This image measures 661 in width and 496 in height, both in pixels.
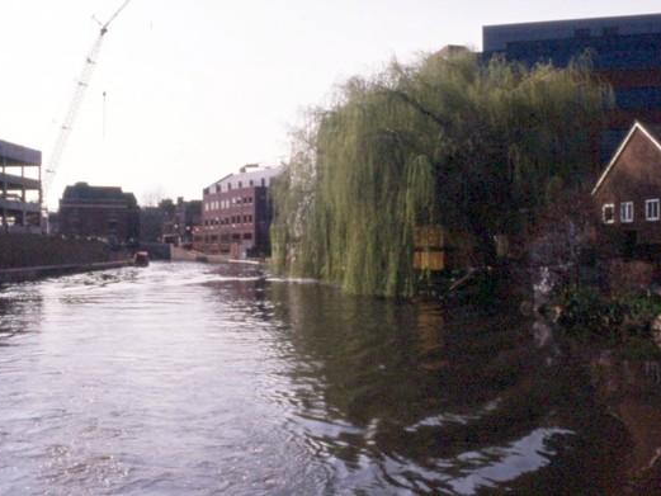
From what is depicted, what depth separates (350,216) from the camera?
3151 centimetres

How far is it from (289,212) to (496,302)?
11555 mm

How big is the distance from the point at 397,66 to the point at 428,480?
25.6 m

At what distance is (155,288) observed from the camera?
146 ft

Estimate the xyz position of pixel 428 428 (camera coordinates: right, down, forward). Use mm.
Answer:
(1313, 2420, 11922)

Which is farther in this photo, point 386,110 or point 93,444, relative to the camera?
point 386,110

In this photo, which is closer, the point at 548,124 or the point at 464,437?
the point at 464,437

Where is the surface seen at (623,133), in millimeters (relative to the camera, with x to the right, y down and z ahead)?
(17139, -6678, 51764)

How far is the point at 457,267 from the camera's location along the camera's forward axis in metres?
35.9

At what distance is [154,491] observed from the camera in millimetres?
9171

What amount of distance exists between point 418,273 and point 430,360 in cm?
1435

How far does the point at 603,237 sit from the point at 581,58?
10.6 metres

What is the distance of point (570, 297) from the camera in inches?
980

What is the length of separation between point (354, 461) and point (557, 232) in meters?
17.3

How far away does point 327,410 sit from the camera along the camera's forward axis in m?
13.1

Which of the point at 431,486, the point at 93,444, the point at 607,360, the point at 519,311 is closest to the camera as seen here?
the point at 431,486

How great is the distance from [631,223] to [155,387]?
28597 millimetres

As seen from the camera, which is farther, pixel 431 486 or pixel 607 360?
pixel 607 360

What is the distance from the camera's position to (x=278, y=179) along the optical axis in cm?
4128

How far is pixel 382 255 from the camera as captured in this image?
31324 mm

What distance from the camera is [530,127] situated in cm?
3177

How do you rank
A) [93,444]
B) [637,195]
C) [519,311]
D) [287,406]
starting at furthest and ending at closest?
[637,195] > [519,311] > [287,406] > [93,444]

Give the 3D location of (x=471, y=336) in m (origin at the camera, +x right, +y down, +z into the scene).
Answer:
(3.44, 2.17, 21.69)
